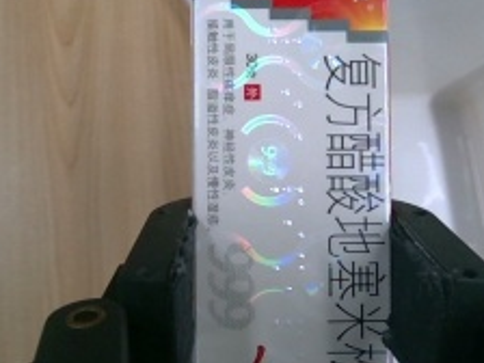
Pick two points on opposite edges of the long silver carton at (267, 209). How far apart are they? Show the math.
Real size ≈ 3.9 cm
Edges: (191, 209), (387, 209)
Size in the image = 387 - 191 = 196 px
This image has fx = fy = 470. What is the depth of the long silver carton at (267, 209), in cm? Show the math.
Depth = focal length × real size / size in the image = 470 × 3.9 / 196 = 9.4 cm
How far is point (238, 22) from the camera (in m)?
0.093
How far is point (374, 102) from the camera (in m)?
0.093
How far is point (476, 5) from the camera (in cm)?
22.0
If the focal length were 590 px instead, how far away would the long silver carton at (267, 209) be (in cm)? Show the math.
Depth = focal length × real size / size in the image = 590 × 3.9 / 196 = 11.7 cm
